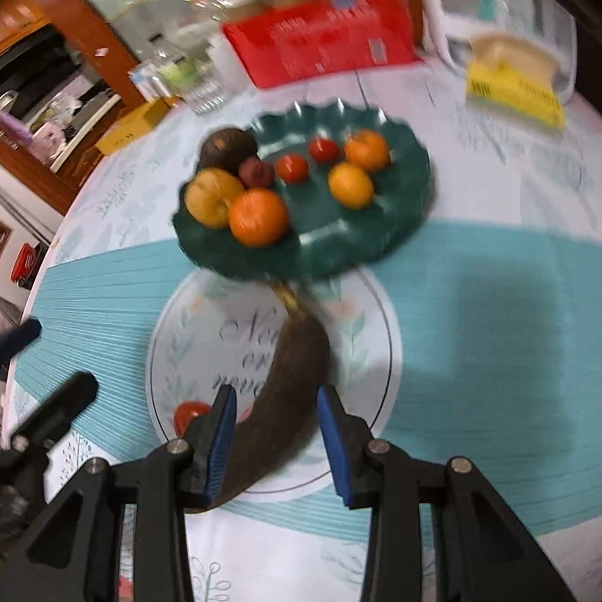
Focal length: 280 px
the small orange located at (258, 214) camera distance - 19.5 centimeters
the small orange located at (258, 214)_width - 4.5 centimeters
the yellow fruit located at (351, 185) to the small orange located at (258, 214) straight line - 7.2 centimeters
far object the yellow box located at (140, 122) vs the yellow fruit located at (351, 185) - the yellow box
